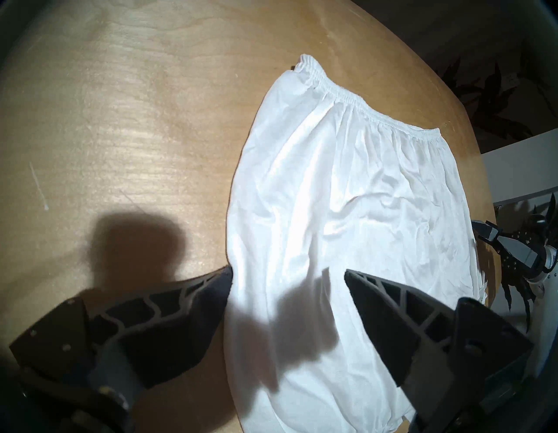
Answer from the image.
camera to the pants at (x=347, y=211) distance pls
(in inches) A rough figure will do. Digits only.
Answer:
6
Point (x=157, y=317) from the pants at (x=347, y=211), distance (inches)? A rough figure will do. Digits only.
Answer:
5
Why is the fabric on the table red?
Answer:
It isn't red; it's white.
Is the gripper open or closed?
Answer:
The gripper is open.
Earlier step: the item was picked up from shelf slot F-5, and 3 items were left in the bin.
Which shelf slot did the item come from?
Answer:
The item came from shelf slot F-5.
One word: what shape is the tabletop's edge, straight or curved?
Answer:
Curved.
